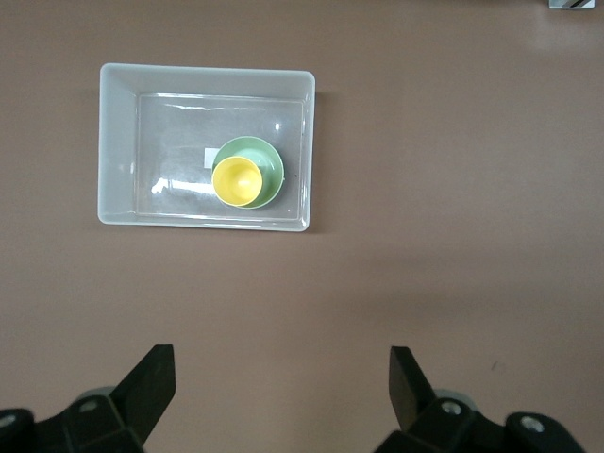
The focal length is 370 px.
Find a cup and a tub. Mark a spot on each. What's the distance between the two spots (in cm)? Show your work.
Cup: pixel (236, 180), depth ≈ 58.2 cm
Tub: pixel (115, 142), depth ≈ 58.6 cm
Difference across the image ≈ 20.6 cm
Depth difference = 58.6 − 58.2 = 0.4 cm
Distance = √(difference across the image² + depth difference²) = √(20.6² + 0.4²) = 20.6 cm
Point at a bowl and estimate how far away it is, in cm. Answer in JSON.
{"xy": [270, 160], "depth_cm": 62.8}
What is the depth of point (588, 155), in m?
0.657
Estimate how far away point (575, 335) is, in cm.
67.2
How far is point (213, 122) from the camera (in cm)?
64.3
